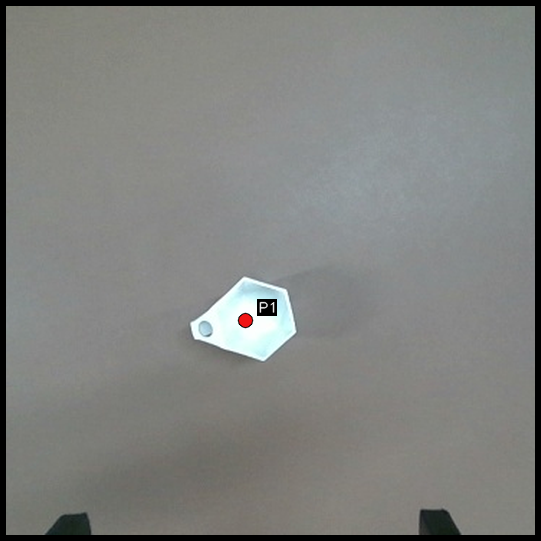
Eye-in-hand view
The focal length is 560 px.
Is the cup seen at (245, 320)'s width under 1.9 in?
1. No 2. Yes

1. No

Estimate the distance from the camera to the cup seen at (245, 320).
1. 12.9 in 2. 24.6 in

2. 24.6 in

